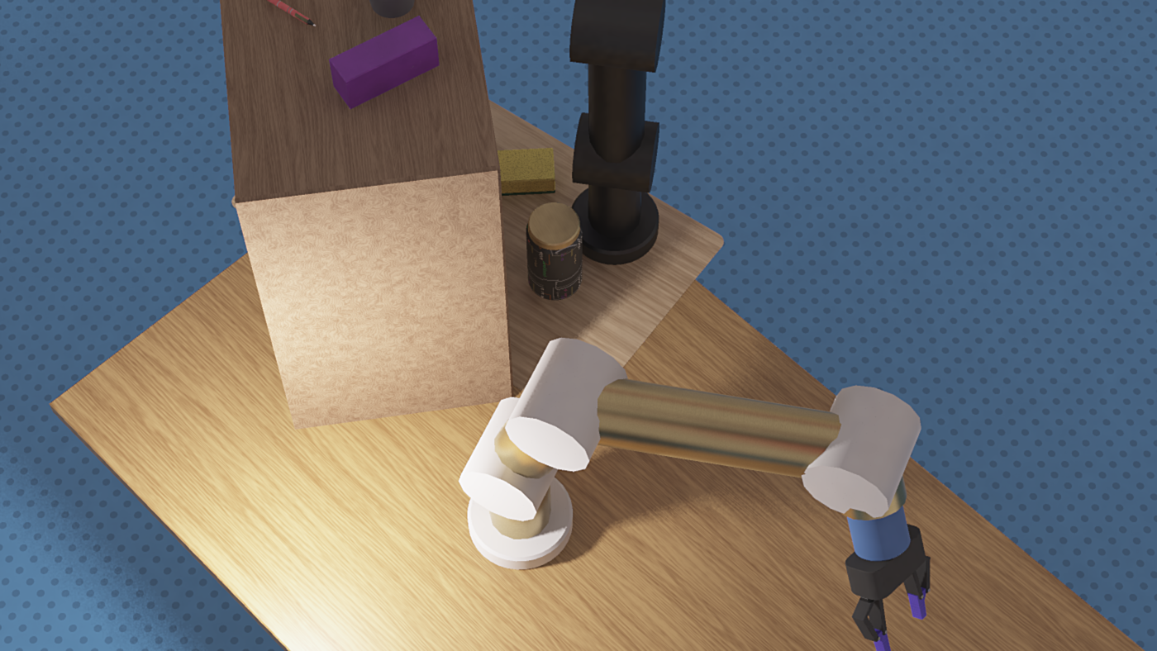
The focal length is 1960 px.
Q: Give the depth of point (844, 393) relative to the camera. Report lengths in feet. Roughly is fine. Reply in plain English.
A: Approximately 8 feet.
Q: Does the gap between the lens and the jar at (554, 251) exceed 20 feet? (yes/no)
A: no
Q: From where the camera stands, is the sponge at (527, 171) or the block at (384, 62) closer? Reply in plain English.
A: The block, I think.
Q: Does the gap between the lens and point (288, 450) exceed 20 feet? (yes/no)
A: no
